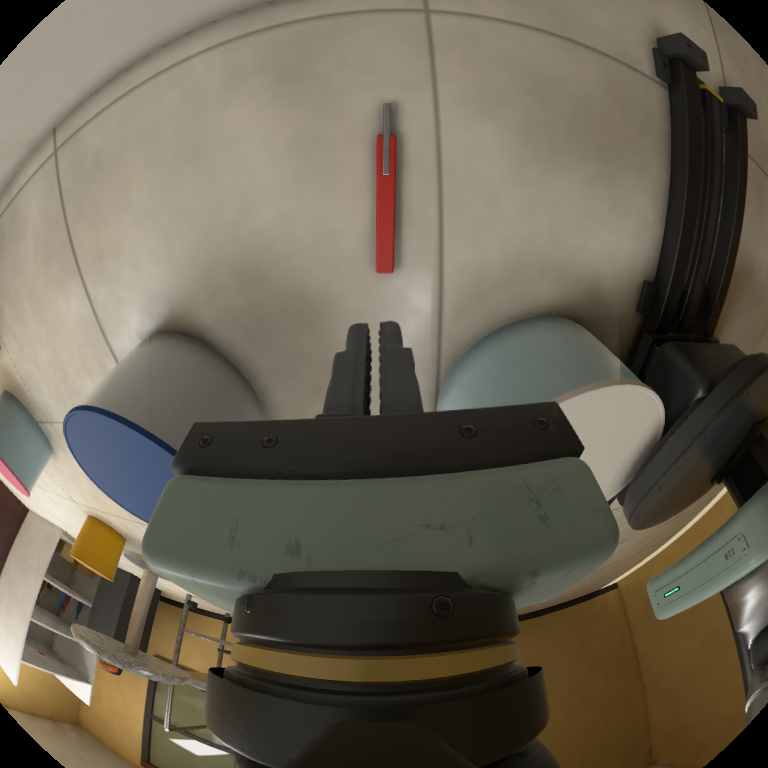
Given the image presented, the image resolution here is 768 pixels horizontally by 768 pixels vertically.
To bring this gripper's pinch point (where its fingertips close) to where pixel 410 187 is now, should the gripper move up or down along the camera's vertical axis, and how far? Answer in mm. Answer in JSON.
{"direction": "up", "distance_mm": 201}

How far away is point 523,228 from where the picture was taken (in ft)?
1.046

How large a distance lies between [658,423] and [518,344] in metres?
0.240

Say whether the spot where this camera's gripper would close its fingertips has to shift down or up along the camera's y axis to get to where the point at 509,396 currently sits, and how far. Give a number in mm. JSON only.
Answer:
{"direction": "down", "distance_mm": 39}

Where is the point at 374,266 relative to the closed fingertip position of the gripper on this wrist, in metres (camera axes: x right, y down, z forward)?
(-0.007, -0.121, 0.192)

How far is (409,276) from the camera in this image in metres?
0.363

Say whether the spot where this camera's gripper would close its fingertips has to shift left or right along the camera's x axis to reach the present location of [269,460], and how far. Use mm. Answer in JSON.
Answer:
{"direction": "left", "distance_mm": 23}

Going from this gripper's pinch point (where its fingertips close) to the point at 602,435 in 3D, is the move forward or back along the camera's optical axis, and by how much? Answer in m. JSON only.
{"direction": "forward", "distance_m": 0.131}

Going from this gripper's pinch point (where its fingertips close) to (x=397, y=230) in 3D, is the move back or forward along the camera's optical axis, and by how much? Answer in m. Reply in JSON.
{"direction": "forward", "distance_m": 0.165}

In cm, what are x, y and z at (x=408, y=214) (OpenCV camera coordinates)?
(2.9, -19.9, 31.5)

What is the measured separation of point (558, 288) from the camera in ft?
1.201

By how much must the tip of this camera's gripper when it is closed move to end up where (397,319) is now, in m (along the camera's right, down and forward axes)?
(0.023, -0.062, 0.237)

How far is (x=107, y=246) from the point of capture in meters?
0.293

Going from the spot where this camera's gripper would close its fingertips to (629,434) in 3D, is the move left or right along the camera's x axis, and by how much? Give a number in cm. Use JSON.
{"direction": "right", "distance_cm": 32.5}

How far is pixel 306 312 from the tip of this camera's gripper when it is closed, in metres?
0.259

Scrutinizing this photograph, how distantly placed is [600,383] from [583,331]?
0.496ft

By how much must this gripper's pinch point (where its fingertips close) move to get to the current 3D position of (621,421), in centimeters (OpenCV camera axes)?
(29.0, 7.0, 11.9)

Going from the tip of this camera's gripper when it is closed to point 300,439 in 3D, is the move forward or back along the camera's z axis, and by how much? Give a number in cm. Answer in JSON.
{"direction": "back", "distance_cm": 8.9}

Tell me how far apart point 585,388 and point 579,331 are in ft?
0.488

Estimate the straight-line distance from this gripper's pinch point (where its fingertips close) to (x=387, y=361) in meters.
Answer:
0.041
